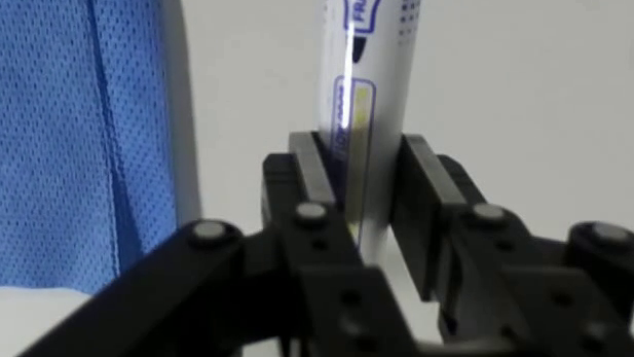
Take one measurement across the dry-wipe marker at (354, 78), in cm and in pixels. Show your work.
Real size ≈ 1.8 cm
Opposite edges: (321, 74), (408, 85)
Size in the image = √((408 − 321)² + (85 − 74)²) = 88 px
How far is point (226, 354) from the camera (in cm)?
12.4
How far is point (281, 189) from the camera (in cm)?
14.7
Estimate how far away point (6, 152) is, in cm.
31.4
